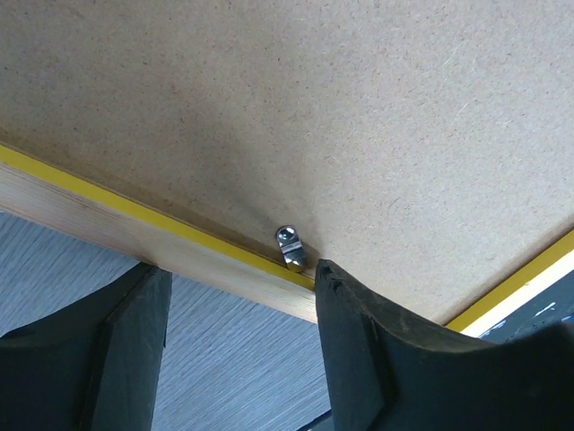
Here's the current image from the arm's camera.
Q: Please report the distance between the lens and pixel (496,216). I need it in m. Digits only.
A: 0.171
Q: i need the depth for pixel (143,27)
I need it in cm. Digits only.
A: 9.6
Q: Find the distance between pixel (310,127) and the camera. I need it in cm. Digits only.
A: 12.4
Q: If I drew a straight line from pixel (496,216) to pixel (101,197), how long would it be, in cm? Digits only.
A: 15.6
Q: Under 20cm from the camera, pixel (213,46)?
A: Yes
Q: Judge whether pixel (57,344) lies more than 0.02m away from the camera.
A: Yes
